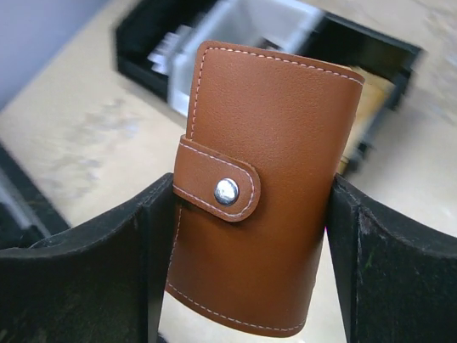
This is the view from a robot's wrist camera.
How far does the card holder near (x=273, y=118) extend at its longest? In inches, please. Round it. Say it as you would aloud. four inches
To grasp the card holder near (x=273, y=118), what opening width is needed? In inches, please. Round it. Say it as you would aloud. two inches
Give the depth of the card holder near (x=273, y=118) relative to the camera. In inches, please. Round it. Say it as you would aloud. four inches
